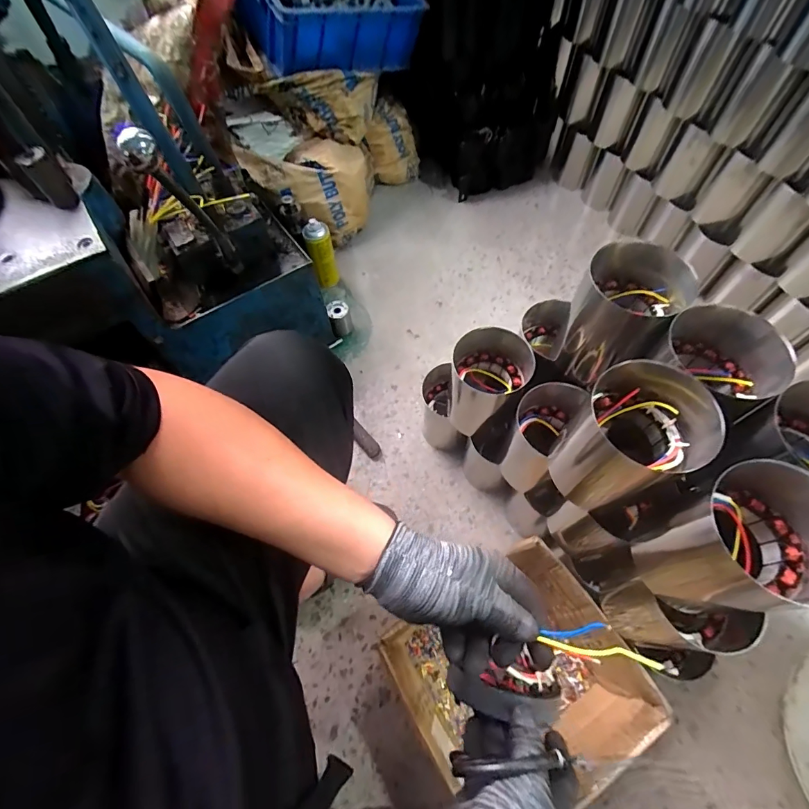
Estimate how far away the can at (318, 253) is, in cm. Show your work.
Edges: (311, 218), (331, 288)
Actual span ≈ 17.6 cm
Span in pixels = √((331 − 311)² + (288 − 218)²) = 73 px
Focal length ≈ 430 px
Distance = focal length × actual span / span in pixels = 430 × 17.6 / 73 = 103.7 cm
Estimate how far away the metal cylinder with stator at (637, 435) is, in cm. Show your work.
Edges: (548, 475), (721, 408)
Actual span ≈ 21.6 cm
Span in pixels = √((721 − 548)² + (475 − 408)²) = 186 px
Distance = focal length × actual span / span in pixels = 430 × 21.6 / 186 = 49.9 cm
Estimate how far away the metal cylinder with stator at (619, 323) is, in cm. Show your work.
Edges: (677, 254), (565, 376)
Actual span ≈ 22.4 cm
Span in pixels = √((677 − 565)² + (376 − 254)²) = 166 px
Distance = focal length × actual span / span in pixels = 430 × 22.4 / 166 = 58.0 cm
